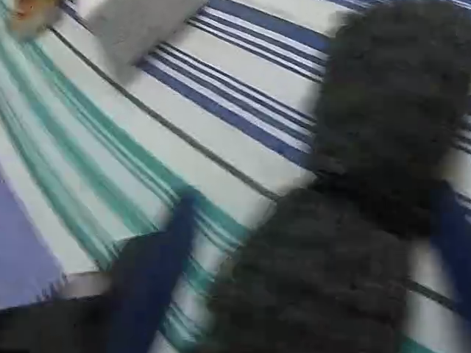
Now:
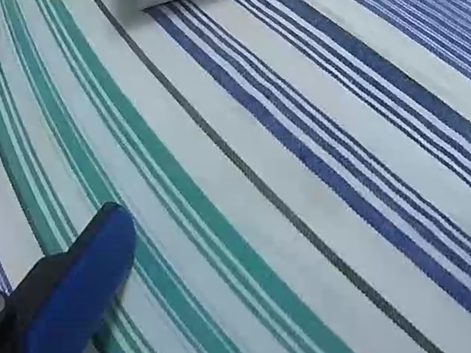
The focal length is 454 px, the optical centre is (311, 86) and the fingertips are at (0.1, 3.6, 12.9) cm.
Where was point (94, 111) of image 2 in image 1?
[118, 163]
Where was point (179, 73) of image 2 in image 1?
[173, 110]
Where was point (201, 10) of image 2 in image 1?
[176, 48]
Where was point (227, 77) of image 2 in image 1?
[209, 102]
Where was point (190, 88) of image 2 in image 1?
[184, 121]
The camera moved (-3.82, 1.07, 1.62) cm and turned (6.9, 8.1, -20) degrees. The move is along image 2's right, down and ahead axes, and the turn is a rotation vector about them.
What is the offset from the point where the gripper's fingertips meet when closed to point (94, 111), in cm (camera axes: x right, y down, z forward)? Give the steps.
Match in image 1: (118, 163)
Lens distortion: large, but it has little effect on this depth
Corrected for the turn = (118, 163) rotated by (-6.9, -8.1, 20) degrees = (6, 137)
Disparity in x = 6 - 94 = -88 px
Pixels from centre = 6 - 311 = -305 px
Depth = (focal length * move right - pixels from centre * move ahead) / disparity = (454 * (-3.82) - (-305) * 1.62) / (-88) = (-1734.28 - (-494.1)) / (-88) = -1240.18 / (-88) = 14.1 cm
Right of the camera: about -7.3 cm
Down from the camera: about 0.8 cm
Offset = (right, down, depth) - fingertips = (-7.3, 0.8, 14.1) - (0.1, 3.6, 12.9) = (-7.4, -2.8, 1.2) cm
Would closing now pinch that exact spot? no
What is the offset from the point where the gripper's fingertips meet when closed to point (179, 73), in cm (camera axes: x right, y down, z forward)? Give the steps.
Match in image 1: (173, 110)
Lens distortion: small
Corrected for the turn = (173, 110) rotated by (-6.9, -8.1, 20) degrees = (89, 104)
Disparity in x = 89 - 179 = -90 px
Pixels from centre = 89 - 311 = -222 px
Depth = (focal length * move right - pixels from centre * move ahead) / disparity = (454 * (-3.82) - (-222) * 1.62) / (-90) = (-1734.28 - (-359.64)) / (-90) = -1374.64 / (-90) = 15.3 cm
Right of the camera = (x - centre x) * depth / focal length = (179 - 311) * 15.3 / 454 = -4.4 cm
Down from the camera = (y - centre y) * depth / focal length = (73 - 86) * 15.3 / 454 = -0.4 cm
Offset = (right, down, depth) - fingertips = (-4.4, -0.4, 15.3) - (0.1, 3.6, 12.9) = (-4.5, -4.0, 2.4) cm
Would closing now pinch that exact spot? no
